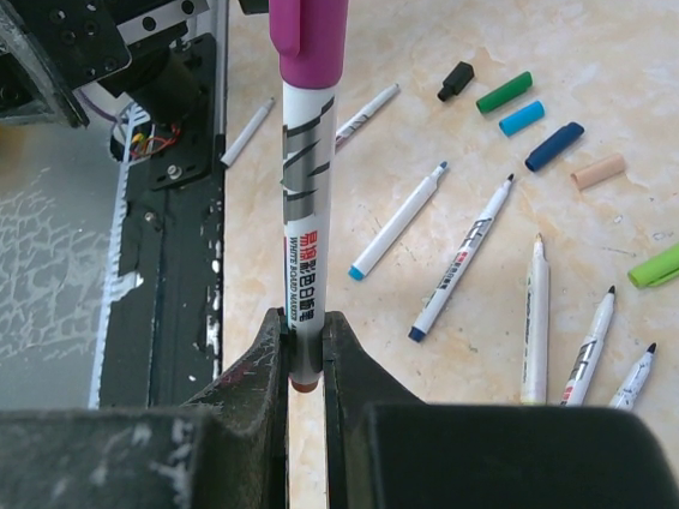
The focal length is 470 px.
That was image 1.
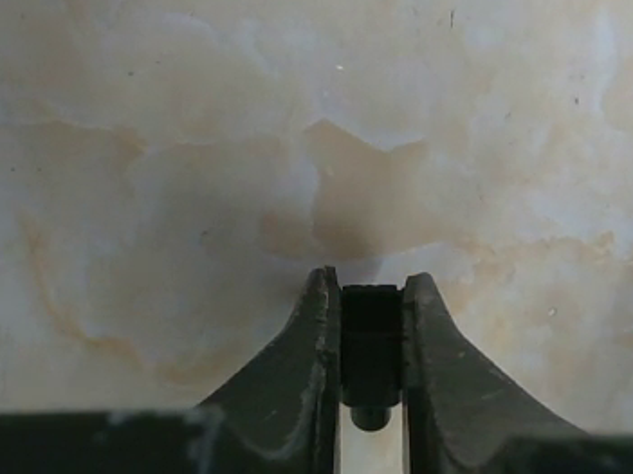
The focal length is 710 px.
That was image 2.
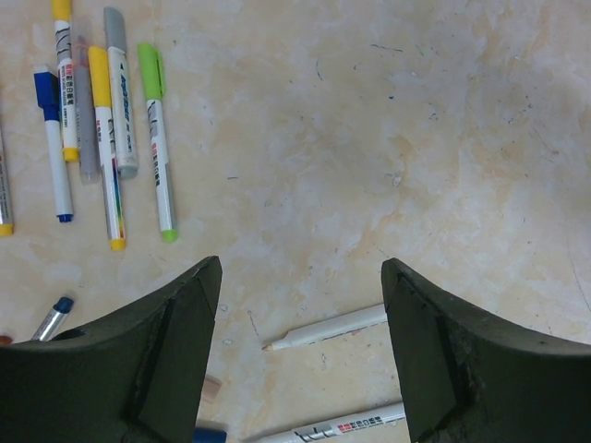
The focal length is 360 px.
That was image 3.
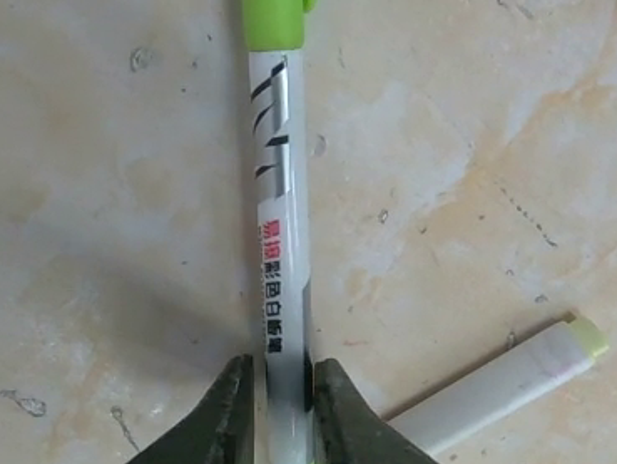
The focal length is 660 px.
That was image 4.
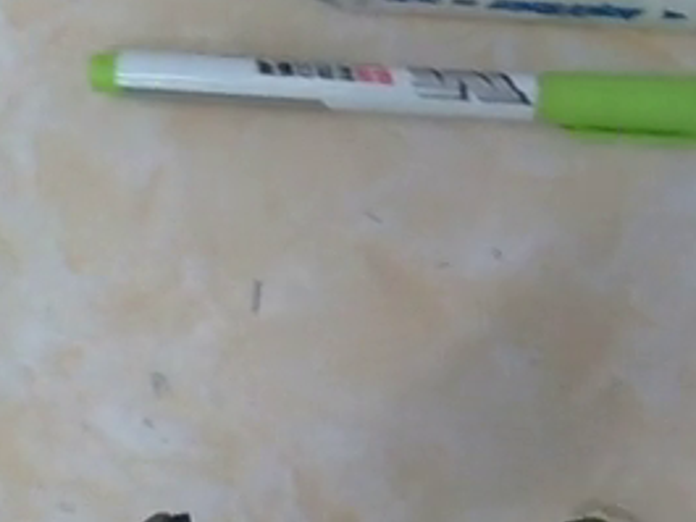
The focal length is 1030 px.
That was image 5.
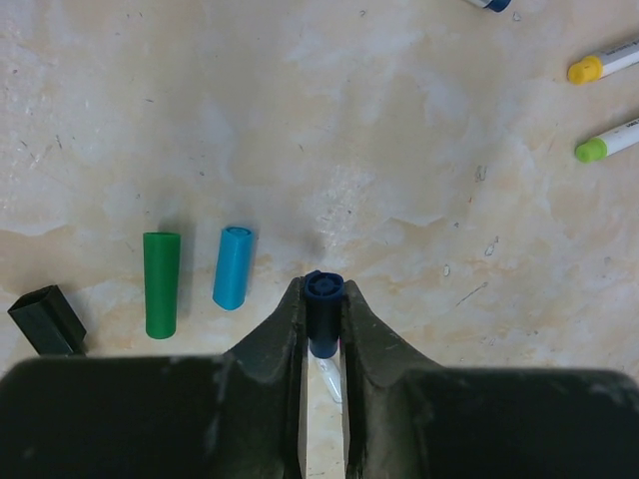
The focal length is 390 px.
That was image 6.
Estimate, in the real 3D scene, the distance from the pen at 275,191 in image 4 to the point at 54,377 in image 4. 65 mm.
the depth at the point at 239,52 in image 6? 131 mm.
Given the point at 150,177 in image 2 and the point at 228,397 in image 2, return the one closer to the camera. The point at 228,397 in image 2.
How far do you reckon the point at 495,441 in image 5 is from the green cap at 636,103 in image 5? 82 mm.
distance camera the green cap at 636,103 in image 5 223 mm.
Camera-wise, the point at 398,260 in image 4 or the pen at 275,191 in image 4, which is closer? The pen at 275,191 in image 4.
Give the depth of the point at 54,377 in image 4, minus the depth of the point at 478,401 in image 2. 60 mm.
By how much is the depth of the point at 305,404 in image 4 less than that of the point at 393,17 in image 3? 133 mm.
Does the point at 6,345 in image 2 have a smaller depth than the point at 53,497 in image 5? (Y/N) Y.
